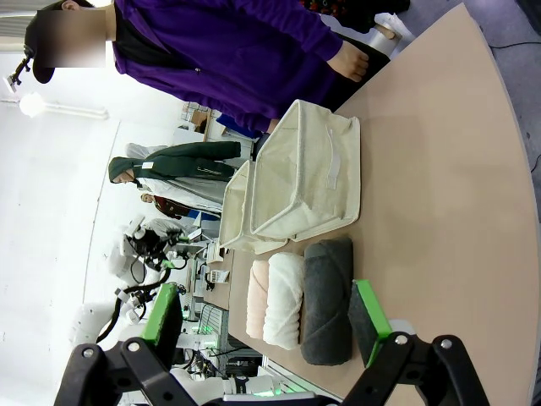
1. Which is the closer of the two, the surface at <233, 384> or the surface at <409, 358>?
surface at <409, 358>
2. Does the camera see the surface at <124, 109> at a greater distance than the surface at <396, 328>?
yes
3. How far back from the lens is the surface at <169, 311>? I need it in centimetres. A rough figure will do. Number only.
12
